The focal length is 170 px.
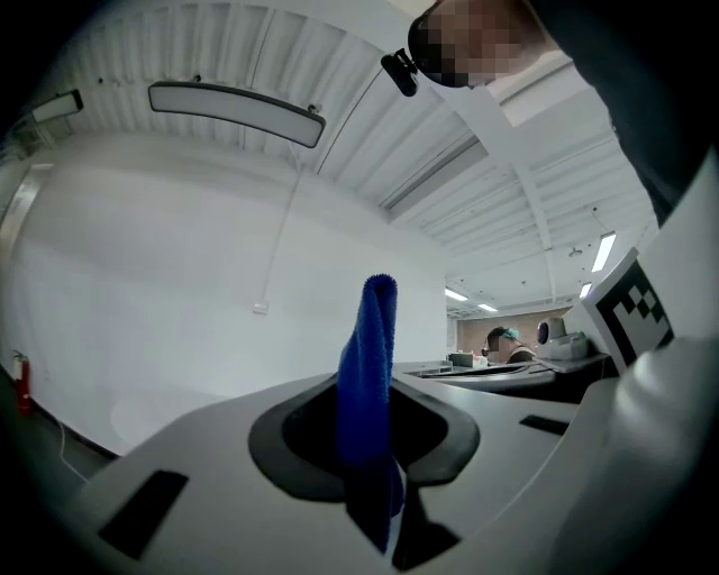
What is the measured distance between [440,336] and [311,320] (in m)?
1.41

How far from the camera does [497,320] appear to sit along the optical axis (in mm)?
4347

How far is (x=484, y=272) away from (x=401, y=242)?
6.724 ft

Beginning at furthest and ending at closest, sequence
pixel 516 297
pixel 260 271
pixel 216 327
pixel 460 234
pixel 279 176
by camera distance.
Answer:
pixel 516 297 → pixel 460 234 → pixel 279 176 → pixel 260 271 → pixel 216 327

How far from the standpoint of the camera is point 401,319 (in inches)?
59.03

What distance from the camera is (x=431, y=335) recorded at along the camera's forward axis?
1.66 metres

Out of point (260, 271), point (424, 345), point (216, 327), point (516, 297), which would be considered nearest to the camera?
point (216, 327)

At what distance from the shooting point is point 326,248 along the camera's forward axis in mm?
1275

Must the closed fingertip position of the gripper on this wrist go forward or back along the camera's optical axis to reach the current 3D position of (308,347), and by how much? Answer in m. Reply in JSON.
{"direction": "forward", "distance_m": 0.949}

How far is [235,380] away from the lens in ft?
2.60

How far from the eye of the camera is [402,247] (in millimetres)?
1713

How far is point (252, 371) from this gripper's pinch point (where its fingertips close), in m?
1.08

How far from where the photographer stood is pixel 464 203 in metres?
1.46

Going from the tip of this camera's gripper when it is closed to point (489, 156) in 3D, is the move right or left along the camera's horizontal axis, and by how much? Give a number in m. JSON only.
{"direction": "right", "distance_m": 0.918}

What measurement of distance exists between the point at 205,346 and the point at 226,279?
42.1cm

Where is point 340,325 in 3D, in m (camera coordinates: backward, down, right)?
(-1.207, 0.264, -0.127)

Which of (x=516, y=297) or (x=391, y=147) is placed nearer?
(x=391, y=147)

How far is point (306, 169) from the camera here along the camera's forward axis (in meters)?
1.33

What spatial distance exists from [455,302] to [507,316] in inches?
78.68

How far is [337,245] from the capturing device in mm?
1331

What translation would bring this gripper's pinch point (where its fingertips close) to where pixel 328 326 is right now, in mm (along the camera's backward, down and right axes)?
(-1049, 209, -217)

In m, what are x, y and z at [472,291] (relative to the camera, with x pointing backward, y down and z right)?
(-3.535, 0.062, 2.656)

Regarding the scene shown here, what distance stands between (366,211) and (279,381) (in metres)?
1.58

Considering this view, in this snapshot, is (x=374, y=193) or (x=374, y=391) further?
(x=374, y=193)

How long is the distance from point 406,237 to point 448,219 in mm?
557

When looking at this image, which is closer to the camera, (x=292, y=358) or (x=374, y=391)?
(x=374, y=391)

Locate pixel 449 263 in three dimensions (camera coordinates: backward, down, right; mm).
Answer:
(-2585, -420, 1503)
